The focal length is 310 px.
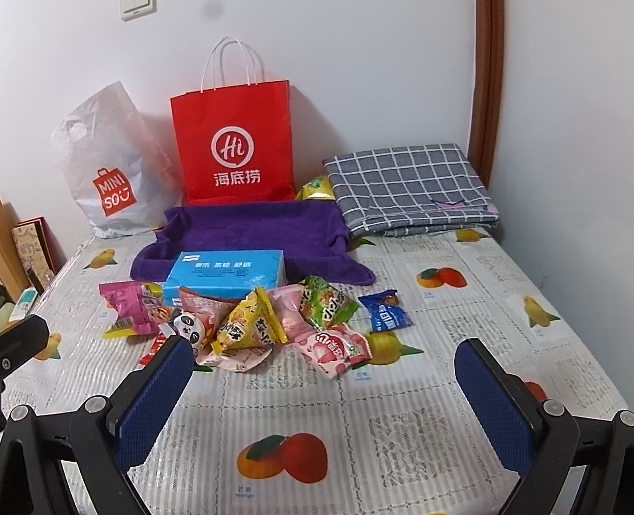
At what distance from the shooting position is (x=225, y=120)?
0.526 m

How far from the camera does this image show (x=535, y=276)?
57.4 cm

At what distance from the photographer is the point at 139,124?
517 millimetres

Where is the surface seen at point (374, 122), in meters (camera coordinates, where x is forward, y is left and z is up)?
(0.661, -0.130, 0.309)

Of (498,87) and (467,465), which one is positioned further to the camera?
(498,87)

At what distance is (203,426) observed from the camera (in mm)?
268

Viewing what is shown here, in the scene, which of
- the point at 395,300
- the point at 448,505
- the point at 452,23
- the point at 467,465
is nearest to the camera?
the point at 448,505

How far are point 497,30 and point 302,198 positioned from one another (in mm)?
615

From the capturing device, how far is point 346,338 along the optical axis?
34.6 centimetres

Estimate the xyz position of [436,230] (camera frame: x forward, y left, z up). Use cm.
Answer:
(56.9, -22.8, 5.0)

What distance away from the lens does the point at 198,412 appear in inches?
11.05

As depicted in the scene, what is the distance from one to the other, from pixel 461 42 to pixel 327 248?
0.586 metres

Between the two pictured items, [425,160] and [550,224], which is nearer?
[550,224]

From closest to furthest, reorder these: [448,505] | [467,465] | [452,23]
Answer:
[448,505] < [467,465] < [452,23]

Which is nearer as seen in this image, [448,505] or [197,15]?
[448,505]

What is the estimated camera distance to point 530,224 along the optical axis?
0.575 m

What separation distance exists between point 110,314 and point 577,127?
0.848m

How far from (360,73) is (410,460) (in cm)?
69.0

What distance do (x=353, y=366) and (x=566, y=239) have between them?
1.615 ft

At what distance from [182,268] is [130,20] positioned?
0.591 meters

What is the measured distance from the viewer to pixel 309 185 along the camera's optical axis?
2.110ft

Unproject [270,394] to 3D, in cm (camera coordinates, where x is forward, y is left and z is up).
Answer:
(30.1, 4.9, -14.3)

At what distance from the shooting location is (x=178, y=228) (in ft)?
1.883
